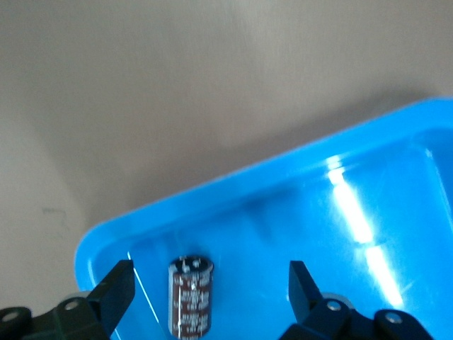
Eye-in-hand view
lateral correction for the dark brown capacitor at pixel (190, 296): Left
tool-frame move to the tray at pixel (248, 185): Right 21 mm, then up 56 mm, then back 9 mm
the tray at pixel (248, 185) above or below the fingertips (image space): Above
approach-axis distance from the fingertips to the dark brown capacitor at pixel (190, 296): 10 mm
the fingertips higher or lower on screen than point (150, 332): Higher
